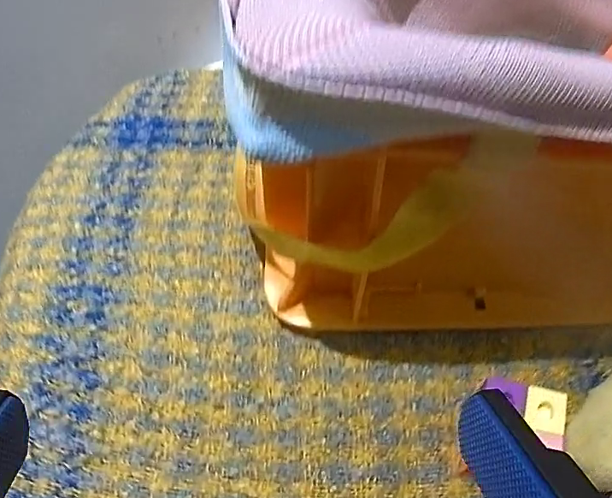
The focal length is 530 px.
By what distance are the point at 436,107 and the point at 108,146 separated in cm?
23.2

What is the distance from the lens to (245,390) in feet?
0.694

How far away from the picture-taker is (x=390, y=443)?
0.198 meters

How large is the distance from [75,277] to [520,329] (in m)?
0.216

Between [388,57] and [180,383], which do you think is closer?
[388,57]

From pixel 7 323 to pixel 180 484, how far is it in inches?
4.76

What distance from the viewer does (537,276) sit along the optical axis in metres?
0.221

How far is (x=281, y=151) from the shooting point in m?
0.146

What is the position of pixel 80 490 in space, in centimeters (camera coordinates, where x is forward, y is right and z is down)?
(18.1, -8.8, 9.8)

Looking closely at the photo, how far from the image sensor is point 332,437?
20.0 cm

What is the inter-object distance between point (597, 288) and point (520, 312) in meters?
0.045

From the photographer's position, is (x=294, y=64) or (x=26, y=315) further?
(x=26, y=315)

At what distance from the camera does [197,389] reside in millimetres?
211

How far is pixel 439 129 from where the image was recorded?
0.446ft

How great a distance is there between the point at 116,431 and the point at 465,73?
0.604 feet

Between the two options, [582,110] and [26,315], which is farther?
[26,315]

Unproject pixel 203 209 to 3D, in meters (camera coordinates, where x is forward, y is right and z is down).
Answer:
(0.270, -0.053, -0.021)

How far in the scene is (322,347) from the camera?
0.736 feet

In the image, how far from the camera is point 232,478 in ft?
0.619

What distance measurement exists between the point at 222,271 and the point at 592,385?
0.184 metres

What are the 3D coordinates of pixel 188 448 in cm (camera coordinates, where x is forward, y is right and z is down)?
(19.5, -4.5, 8.0)
